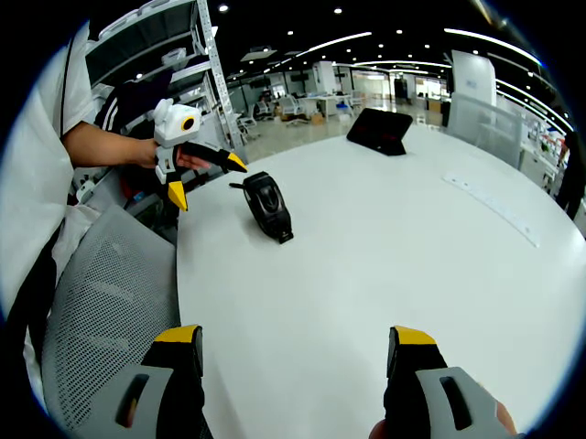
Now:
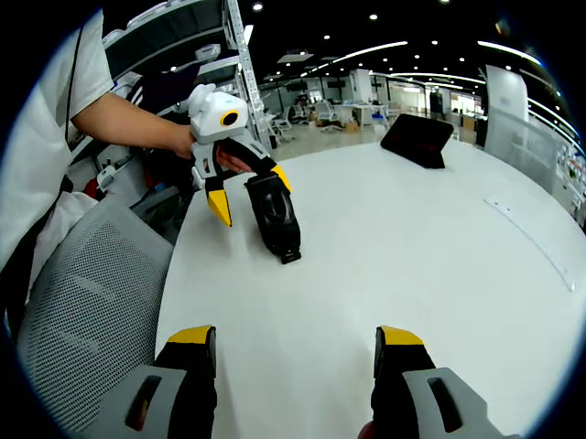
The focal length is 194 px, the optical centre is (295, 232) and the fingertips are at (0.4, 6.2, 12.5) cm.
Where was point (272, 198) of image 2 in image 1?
[269, 193]
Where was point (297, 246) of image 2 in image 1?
[289, 229]
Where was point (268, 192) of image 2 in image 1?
[265, 188]
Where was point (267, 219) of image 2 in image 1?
[265, 210]
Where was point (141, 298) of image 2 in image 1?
[158, 296]
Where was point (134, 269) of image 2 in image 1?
[146, 270]
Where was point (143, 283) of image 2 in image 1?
[157, 282]
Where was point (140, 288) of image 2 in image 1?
[155, 287]
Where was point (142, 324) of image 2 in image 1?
[163, 320]
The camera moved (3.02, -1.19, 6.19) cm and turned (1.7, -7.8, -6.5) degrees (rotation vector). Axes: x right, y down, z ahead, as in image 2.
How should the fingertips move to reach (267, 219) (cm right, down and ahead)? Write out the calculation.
Same point in image 1: (265, 210)
Lens distortion: small
With the camera's turn undone = (265, 210) rotated by (-1.7, 7.8, 6.5) degrees = (294, 214)
Disparity in x = 294 − 267 = 27 px
Pixels from centre = 294 − 295 = -1 px
Depth = (focal length × move right − pixels from centre × move ahead) ÷ disparity = (194 × 3.02 − (-1) × 6.19) ÷ 27 = (585.88 − (-6.19)) ÷ 27 = 592.07 ÷ 27 = 21.9 cm
Right of the camera = (x − centre x) × depth ÷ focal length = (267 − 295) × 21.9 ÷ 194 = -3.2 cm
Down from the camera = (y − centre y) × depth ÷ focal length = (219 − 232) × 21.9 ÷ 194 = -1.5 cm
From the fingertips = (right, down, depth) − fingertips = (-3.2, -1.5, 21.9) − (0.4, 6.2, 12.5) = (-3.6, -7.7, 9.4) cm
Between the fingers? no
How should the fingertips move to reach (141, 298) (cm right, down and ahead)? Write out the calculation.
Same point in image 1: (158, 296)
Lens distortion: too large to triangulate
Depth by eye ≈ 20.4 cm
Right of the camera ≈ -22.5 cm
Down from the camera ≈ 9.6 cm
From the fingertips = (right, down, depth) − fingertips = (-22.5, 9.6, 20.4) − (0.4, 6.2, 12.5) = (-22.9, 3.4, 7.9) cm
Between the fingers? no
